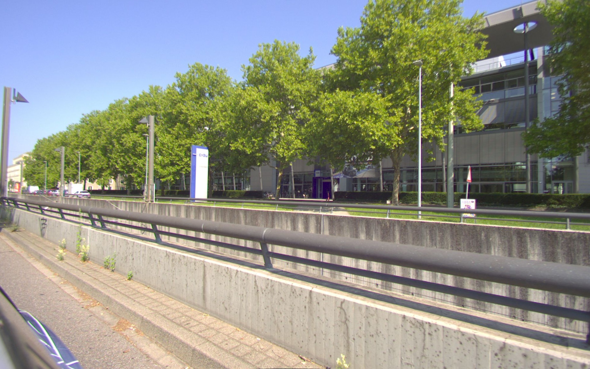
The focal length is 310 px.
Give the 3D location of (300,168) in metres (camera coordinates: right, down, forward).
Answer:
(1.84, -2.81, 57.98)

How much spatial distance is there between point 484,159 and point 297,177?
36.3 meters

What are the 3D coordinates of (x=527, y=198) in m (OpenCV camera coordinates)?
(19.42, 1.18, 25.08)

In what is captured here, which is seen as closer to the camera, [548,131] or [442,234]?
[442,234]

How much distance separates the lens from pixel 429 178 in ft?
159

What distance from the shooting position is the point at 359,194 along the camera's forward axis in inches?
1420

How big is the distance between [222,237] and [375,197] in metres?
22.8

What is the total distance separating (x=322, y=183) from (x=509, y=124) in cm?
2719

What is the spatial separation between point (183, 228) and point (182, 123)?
24.9 metres

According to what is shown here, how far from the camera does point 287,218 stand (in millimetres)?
12932

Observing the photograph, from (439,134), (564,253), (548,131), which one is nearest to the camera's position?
(564,253)

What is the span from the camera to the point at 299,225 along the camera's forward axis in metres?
12.5

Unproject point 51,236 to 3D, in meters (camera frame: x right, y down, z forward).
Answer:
(-6.06, 1.30, 7.77)

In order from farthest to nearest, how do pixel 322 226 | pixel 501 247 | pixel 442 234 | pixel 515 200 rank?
pixel 515 200 → pixel 322 226 → pixel 442 234 → pixel 501 247

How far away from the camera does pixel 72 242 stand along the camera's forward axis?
6.63m

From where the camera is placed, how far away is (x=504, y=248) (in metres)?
7.95

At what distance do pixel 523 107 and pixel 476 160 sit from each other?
297 inches

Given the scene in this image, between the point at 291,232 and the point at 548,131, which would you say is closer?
the point at 291,232

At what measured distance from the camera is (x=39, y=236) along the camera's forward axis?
29.0 feet

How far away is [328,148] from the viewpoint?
82.3 ft

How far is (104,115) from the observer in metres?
68.4

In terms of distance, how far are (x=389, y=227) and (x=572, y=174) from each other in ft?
123

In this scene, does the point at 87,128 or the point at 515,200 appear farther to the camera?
the point at 87,128
